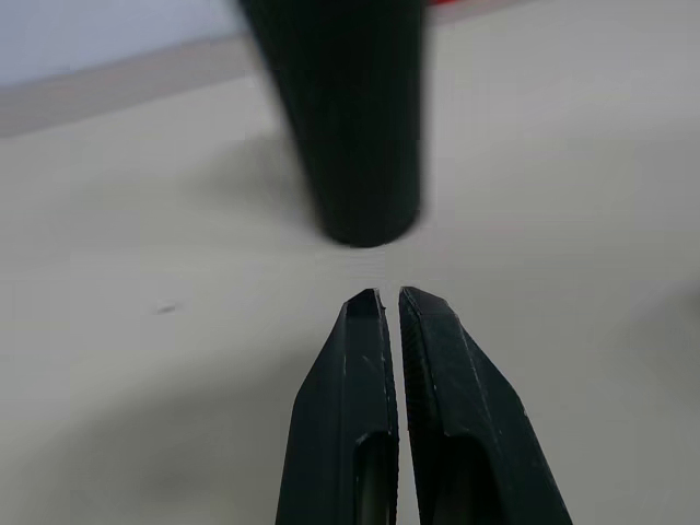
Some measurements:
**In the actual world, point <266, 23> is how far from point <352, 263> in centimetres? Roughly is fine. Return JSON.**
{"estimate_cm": 11}

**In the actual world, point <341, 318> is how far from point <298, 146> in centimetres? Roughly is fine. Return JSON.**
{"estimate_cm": 11}

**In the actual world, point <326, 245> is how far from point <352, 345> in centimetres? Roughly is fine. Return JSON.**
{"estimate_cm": 15}

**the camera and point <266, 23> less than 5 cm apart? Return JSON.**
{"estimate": false}

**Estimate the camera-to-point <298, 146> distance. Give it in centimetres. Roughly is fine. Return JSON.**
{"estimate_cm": 17}

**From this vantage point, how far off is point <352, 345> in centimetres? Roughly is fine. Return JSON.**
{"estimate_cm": 7}

